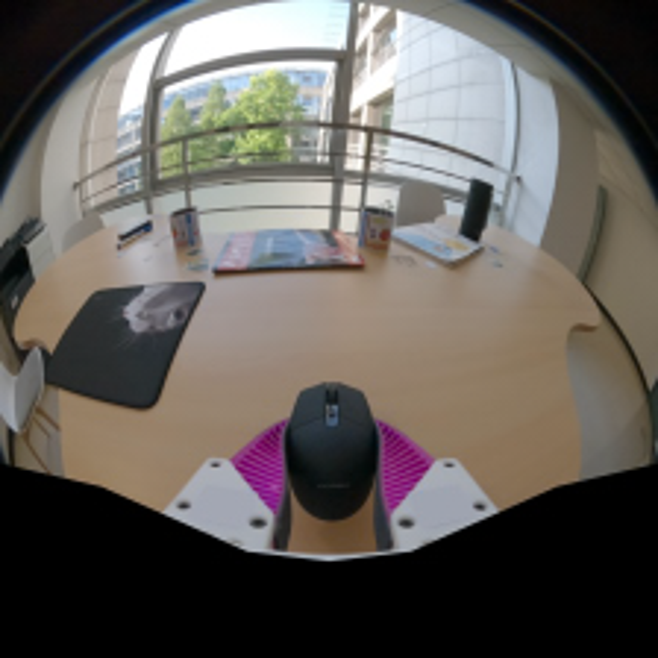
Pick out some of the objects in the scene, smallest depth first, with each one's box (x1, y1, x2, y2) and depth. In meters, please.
1. printed mug: [170, 206, 200, 247]; 0.476 m
2. colorful book: [212, 229, 364, 273]; 0.499 m
3. printed mug: [358, 209, 394, 250]; 0.501 m
4. colorful book: [391, 223, 482, 267]; 0.603 m
5. black cylindrical speaker: [458, 179, 494, 241]; 0.674 m
6. white chair: [397, 182, 446, 226]; 1.322 m

